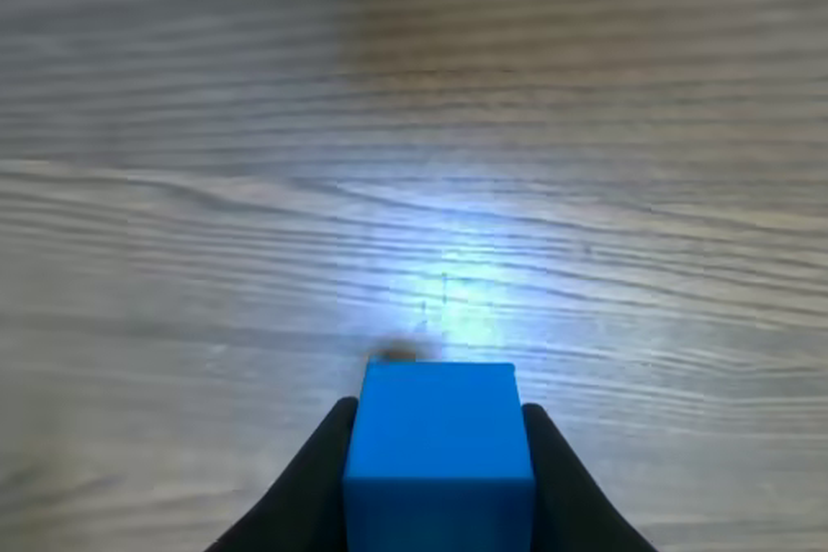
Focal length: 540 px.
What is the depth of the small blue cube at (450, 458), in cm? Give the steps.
Actual span ≈ 2.4 cm
Endpoints: (347, 458), (529, 458)
Span in pixels = 529 - 347 = 182 px
Depth = focal length * actual span / span in pixels = 540 * 2.4 / 182 = 7.1 cm
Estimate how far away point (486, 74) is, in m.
0.224
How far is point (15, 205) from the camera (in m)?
0.241
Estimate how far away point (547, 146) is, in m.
0.231
